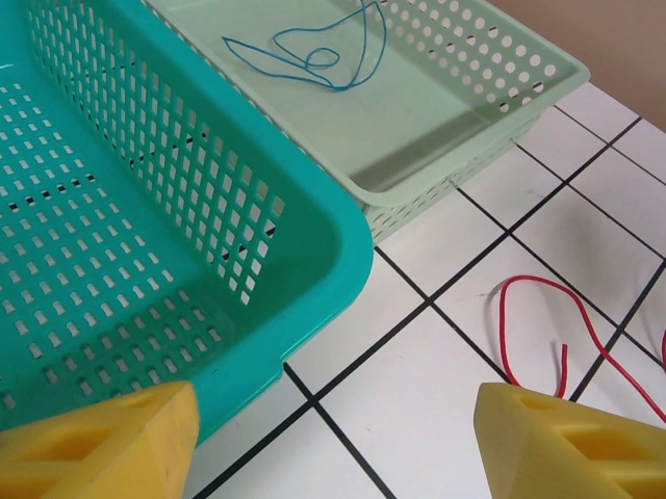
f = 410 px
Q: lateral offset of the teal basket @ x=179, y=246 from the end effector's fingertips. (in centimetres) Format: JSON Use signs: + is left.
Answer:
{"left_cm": 9.3}
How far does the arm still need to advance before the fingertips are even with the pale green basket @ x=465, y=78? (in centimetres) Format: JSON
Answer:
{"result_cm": 35.3}
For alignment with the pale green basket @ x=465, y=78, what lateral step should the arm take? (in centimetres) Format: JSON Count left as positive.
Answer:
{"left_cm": -12.4}
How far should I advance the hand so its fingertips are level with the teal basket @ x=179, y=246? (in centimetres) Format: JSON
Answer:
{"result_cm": 15.3}
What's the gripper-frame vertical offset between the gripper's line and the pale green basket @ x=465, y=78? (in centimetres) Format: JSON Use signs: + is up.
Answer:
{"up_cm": 4.7}
